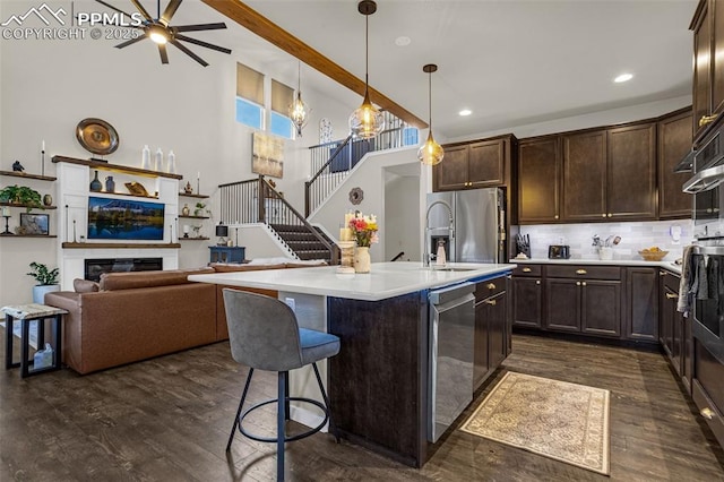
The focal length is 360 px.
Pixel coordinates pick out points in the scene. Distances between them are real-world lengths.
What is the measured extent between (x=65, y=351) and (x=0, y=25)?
572 centimetres

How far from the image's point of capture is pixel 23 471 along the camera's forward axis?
5.65 ft

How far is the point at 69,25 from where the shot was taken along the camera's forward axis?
623cm

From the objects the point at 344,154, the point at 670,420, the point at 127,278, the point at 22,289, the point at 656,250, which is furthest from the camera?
the point at 344,154

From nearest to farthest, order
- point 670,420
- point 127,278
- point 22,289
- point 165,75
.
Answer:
point 670,420
point 127,278
point 22,289
point 165,75

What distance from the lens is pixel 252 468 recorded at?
1.77 meters

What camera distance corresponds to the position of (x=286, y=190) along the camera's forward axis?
10.1 m

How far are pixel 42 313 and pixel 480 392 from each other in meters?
3.64

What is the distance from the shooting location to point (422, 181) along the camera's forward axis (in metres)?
5.81

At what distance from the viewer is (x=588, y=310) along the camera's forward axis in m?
4.07

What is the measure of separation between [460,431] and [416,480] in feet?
1.88

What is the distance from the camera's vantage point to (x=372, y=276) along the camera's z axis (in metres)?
2.12

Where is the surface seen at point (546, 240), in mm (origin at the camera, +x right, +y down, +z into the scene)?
(2601, -8, 5027)

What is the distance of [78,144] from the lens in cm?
632

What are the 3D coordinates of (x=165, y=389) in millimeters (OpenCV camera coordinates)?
(-1493, 1131, 2719)

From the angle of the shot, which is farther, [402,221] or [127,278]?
[402,221]

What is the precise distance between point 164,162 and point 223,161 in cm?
141

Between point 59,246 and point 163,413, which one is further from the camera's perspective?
point 59,246

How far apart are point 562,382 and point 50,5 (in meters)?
9.20

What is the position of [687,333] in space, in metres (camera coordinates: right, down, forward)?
(2.26, 0.64, 2.48)

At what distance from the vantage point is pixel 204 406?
8.00ft

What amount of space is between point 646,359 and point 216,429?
3.96 metres
